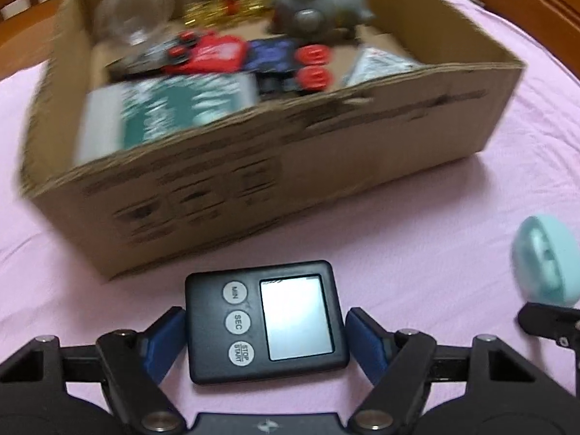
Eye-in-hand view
(1) Width across the black digital timer, please. Report lengths in inches. Leave out the unit.
Solution: 2.5
(2) How far off is the cardboard box at [221, 181] from whoever took this picture, in inches? Leave out the unit.
Solution: 5.6
